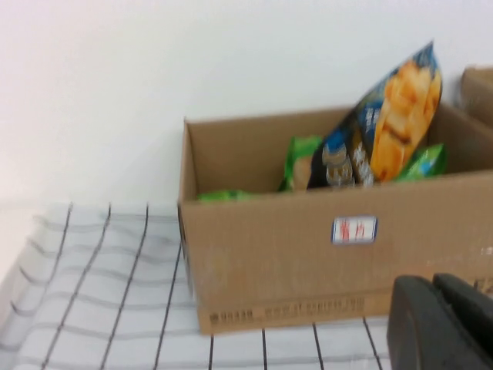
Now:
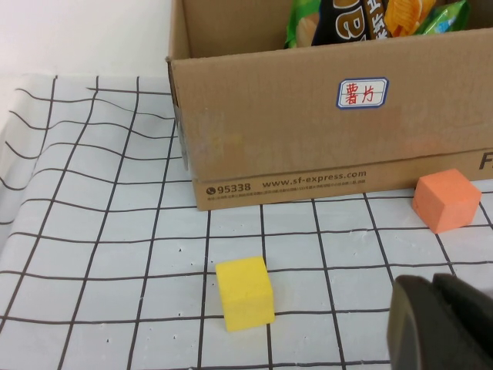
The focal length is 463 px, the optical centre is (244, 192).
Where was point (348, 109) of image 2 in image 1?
[342, 244]
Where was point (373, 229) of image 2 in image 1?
[374, 356]
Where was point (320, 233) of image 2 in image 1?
[322, 360]
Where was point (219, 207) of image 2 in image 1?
[222, 331]
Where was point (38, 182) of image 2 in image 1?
[47, 307]
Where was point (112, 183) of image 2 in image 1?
[118, 308]
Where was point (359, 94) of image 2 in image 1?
[351, 231]
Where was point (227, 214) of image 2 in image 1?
[230, 340]
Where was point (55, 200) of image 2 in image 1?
[63, 325]
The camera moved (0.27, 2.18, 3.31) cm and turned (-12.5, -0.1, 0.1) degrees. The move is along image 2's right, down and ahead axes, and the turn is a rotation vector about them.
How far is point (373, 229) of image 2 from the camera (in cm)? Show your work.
In image 1: (374, 356)
Lens distortion: small
Corrected for the turn = (374, 356) rotated by (12.5, 0.1, -0.1) degrees = (369, 249)
Shift in y = 249 - 229 = 20 px
Pixels from centre = 249 - 192 = 57 px
Depth = (focal length * move down - pixels from centre * move ahead) / shift = (463 * 2.18 - 57 * 3.31) / 20 = (1009.34 - 188.67) / 20 = 820.67 / 20 = 41.0 cm
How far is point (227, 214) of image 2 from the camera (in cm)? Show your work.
In image 1: (230, 340)
Lens distortion: small
Corrected for the turn = (230, 340) rotated by (12.5, 0.1, -0.1) degrees = (232, 234)
Shift in y = 234 - 214 = 20 px
Pixels from centre = 234 - 192 = 42 px
Depth = (focal length * move down - pixels from centre * move ahead) / shift = (463 * 2.18 - 42 * 3.31) / 20 = (1009.34 - 139.02) / 20 = 870.32 / 20 = 43.5 cm
